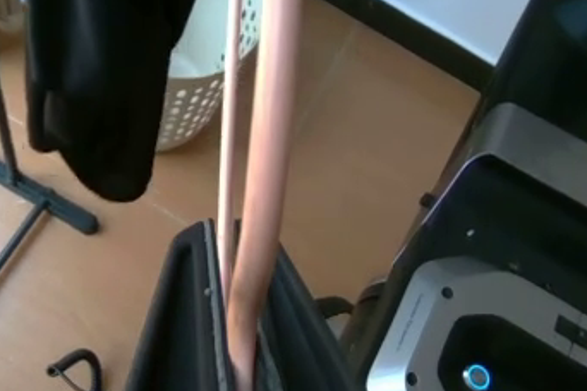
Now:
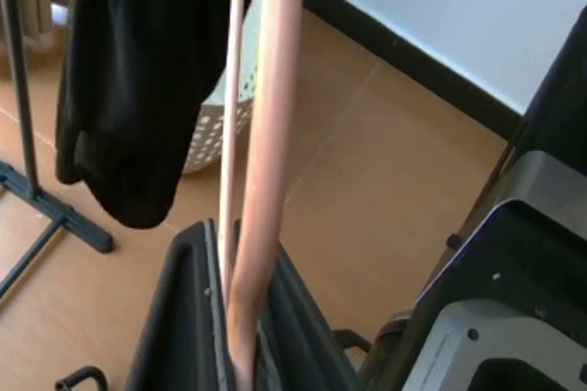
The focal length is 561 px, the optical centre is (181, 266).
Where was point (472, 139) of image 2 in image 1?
[454, 98]
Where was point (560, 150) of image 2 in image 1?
[530, 101]
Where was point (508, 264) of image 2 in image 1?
[482, 220]
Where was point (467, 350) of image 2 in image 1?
[442, 309]
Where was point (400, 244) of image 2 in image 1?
[386, 208]
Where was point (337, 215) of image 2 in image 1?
[321, 182]
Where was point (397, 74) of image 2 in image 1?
[375, 36]
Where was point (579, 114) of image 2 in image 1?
[549, 63]
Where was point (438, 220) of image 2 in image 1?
[423, 181]
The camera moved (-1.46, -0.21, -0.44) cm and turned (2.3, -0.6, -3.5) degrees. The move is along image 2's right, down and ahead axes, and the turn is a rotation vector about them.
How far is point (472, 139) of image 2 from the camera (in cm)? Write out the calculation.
Same point in image 1: (454, 98)
Lens distortion: small
With the camera's turn undone = (454, 98) rotated by (-2.3, 0.6, 3.5) degrees = (467, 138)
Shift in x = 467 - 472 = -5 px, too small to triangulate
Depth ≈ 145.9 cm
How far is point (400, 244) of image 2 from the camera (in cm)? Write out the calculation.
Same point in image 1: (386, 208)
Lens distortion: small
With the camera's turn undone = (386, 208) rotated by (-2.3, 0.6, 3.5) degrees = (395, 243)
Shift in x = 395 - 400 = -5 px, too small to triangulate
Depth ≈ 131.1 cm
